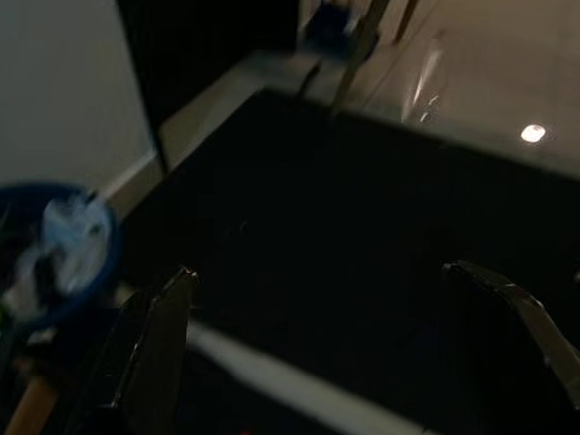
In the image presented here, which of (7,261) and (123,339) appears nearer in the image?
(123,339)

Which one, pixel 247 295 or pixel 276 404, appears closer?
pixel 276 404

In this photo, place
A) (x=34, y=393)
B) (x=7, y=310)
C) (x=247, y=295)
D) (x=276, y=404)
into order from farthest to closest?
1. (x=247, y=295)
2. (x=276, y=404)
3. (x=7, y=310)
4. (x=34, y=393)

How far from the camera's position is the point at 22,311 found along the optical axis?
65.7 cm

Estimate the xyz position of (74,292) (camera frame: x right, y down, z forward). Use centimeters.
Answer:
(-34.4, 11.9, 68.9)

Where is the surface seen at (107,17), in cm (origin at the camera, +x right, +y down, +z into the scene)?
(-37.3, -41.1, 89.1)

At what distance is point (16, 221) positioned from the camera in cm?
75.2

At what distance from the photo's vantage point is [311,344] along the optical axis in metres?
0.92

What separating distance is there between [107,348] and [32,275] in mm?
731

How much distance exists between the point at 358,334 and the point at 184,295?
88.2 centimetres

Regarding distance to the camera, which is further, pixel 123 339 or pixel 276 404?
pixel 276 404

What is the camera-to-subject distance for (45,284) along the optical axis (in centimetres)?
68.4

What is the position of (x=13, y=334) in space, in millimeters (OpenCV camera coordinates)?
(-370, 156, 577)

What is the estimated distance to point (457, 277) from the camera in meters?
0.10

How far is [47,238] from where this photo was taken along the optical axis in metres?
0.75

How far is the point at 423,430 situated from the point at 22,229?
815mm

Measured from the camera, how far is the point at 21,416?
0.51 m

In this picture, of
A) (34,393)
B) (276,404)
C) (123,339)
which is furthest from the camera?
(276,404)

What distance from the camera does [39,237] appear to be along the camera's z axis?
0.77m

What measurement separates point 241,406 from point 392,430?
290mm

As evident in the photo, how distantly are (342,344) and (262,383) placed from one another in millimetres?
186

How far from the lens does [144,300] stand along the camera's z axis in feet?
0.29

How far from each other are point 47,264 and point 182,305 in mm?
712
